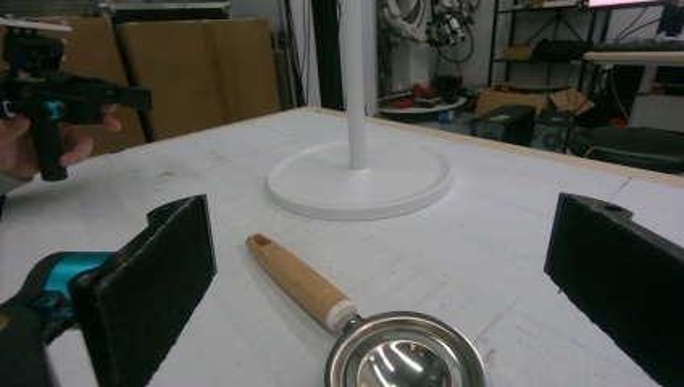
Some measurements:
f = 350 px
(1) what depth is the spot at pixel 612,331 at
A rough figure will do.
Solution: around 0.07 m
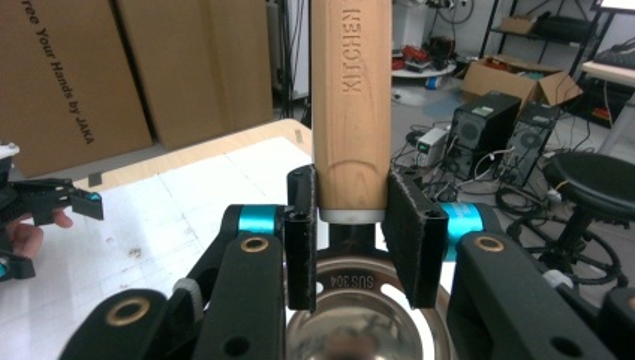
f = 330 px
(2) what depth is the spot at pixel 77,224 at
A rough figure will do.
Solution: around 0.49 m
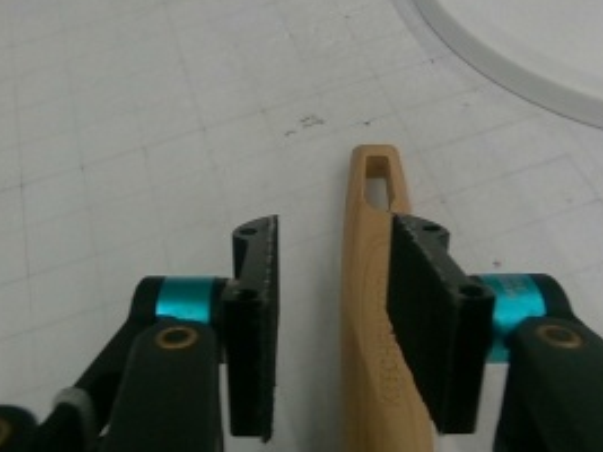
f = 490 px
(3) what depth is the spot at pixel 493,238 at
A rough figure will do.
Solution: around 0.16 m
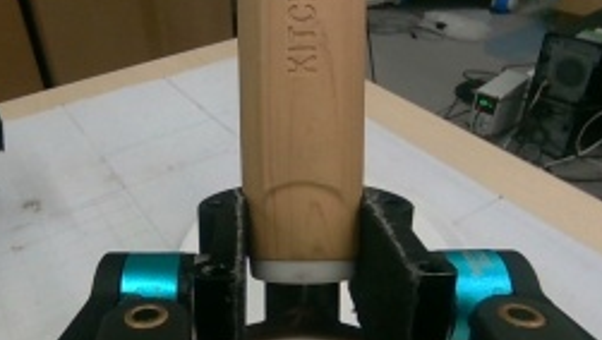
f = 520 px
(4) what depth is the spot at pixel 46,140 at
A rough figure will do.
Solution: around 0.53 m
